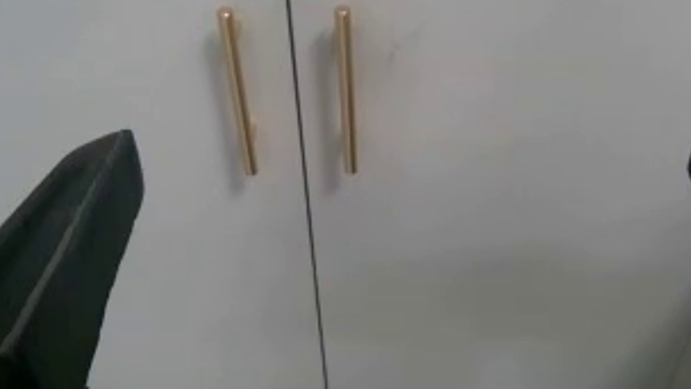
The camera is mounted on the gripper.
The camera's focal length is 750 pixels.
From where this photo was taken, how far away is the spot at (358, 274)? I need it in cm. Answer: 64.5 cm
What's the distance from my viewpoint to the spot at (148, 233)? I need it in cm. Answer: 60.7 cm
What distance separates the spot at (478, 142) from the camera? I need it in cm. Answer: 53.9 cm
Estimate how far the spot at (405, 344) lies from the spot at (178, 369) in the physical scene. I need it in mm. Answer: 227 mm
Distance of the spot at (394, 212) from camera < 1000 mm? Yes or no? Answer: yes
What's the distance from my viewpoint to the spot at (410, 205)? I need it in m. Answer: 0.587 m
